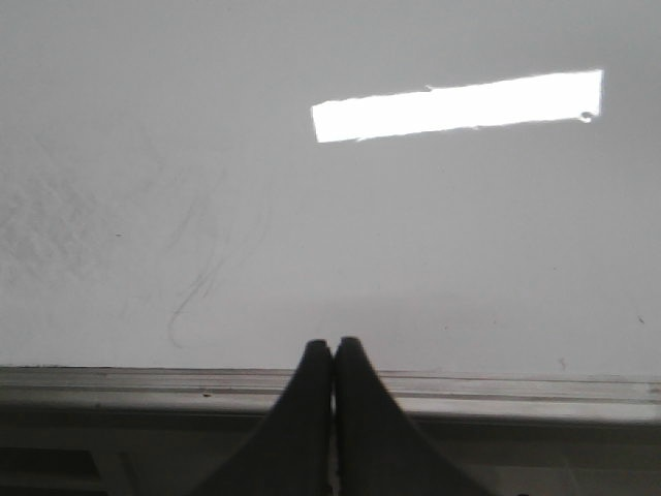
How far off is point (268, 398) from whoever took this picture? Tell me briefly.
23.0cm, roughly.
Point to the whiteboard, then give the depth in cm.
(466, 237), 23.4cm
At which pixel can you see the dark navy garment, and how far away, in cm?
I don't see a dark navy garment.
